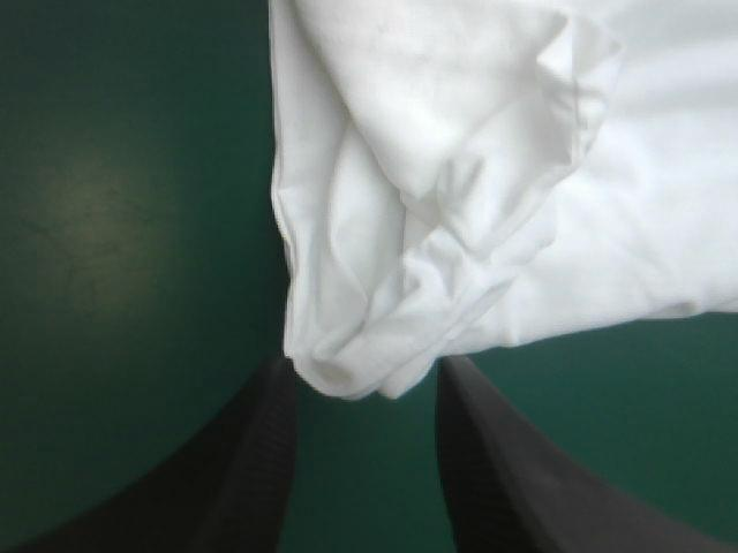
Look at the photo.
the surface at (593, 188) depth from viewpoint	179 mm
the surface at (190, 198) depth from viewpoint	207 mm
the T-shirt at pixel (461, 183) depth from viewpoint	163 mm
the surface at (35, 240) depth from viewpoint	208 mm
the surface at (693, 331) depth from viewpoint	217 mm
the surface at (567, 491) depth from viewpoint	71 mm
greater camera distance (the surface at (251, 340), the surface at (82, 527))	the surface at (251, 340)
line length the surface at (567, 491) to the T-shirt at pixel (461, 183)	104 mm
